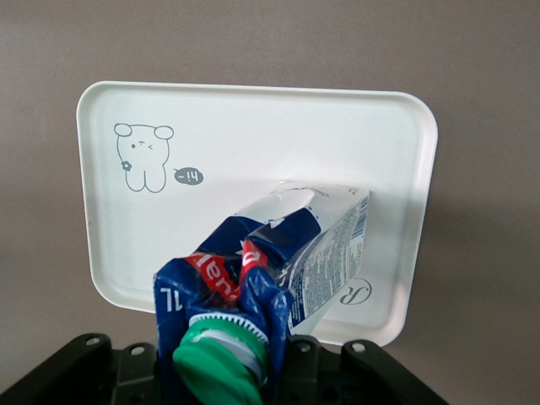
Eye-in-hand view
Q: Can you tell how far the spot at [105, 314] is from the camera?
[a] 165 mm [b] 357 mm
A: [b] 357 mm
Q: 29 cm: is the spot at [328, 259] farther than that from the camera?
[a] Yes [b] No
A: [b] No
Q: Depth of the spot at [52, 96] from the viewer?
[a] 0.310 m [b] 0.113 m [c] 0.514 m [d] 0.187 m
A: [a] 0.310 m
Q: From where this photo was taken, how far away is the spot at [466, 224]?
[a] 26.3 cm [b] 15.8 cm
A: [a] 26.3 cm
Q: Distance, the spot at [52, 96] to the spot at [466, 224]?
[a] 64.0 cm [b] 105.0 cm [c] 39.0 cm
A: [c] 39.0 cm
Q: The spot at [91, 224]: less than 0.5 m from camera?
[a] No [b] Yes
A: [b] Yes
